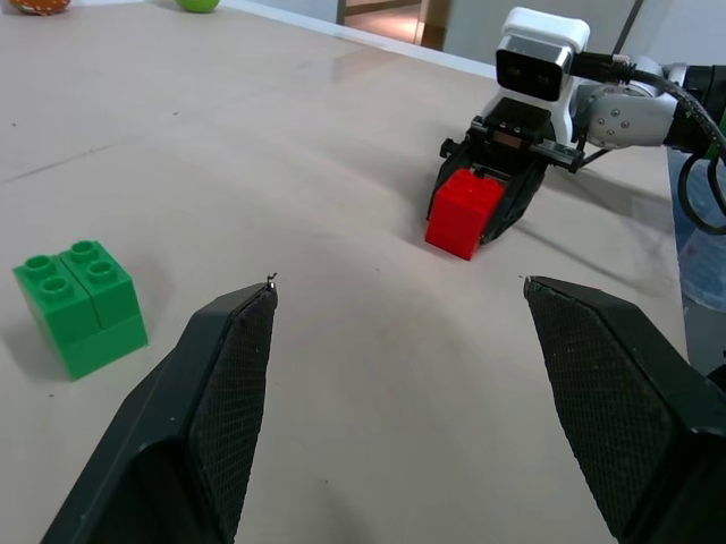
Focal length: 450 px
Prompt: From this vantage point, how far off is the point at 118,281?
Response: Approximately 16.7 centimeters.

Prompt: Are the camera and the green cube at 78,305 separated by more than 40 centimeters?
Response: No.

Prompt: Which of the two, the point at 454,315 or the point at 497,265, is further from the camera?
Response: The point at 497,265.

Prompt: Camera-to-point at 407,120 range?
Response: Approximately 43.7 centimeters.

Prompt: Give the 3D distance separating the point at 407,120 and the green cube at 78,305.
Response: Approximately 35.3 centimeters.

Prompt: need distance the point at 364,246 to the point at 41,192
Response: Approximately 19.9 centimeters.

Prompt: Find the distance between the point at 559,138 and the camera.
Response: Approximately 30.3 centimeters.

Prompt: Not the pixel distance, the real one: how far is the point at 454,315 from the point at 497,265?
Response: Approximately 5.9 centimeters.

